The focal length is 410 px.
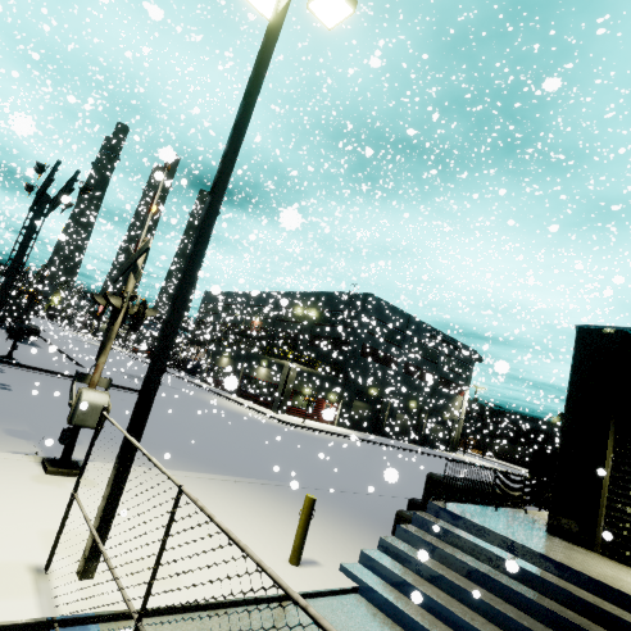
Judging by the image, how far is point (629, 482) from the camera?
9.61m

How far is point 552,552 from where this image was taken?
8.35 metres

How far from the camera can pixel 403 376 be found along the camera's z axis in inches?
2022

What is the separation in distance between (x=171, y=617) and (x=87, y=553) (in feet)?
4.28

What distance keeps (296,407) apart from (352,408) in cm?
818

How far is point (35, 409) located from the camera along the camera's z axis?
44.0 feet

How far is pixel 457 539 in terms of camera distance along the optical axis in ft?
28.0

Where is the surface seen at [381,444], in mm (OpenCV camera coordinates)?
(6151, 12307, 40491)

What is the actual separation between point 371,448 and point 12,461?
30301 millimetres

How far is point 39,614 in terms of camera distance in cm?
421

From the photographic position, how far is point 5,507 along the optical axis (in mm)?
6088

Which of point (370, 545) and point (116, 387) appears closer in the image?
point (370, 545)

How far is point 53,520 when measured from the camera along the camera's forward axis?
6.19 m

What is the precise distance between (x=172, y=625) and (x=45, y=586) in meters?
1.55

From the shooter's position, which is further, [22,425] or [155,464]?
[22,425]

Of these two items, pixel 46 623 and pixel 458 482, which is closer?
pixel 46 623

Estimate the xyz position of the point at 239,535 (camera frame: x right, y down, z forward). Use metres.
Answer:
(-1.49, 4.20, 7.94)

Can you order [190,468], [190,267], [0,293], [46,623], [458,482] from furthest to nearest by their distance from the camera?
[0,293] > [190,468] > [458,482] > [190,267] > [46,623]

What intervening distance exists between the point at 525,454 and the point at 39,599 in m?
94.1

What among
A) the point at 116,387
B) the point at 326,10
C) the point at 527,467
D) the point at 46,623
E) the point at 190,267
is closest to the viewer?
the point at 46,623

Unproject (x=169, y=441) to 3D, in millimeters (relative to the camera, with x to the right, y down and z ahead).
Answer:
(-5405, 4645, 14936)

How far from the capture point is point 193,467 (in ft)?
41.2

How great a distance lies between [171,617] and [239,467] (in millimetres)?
9474
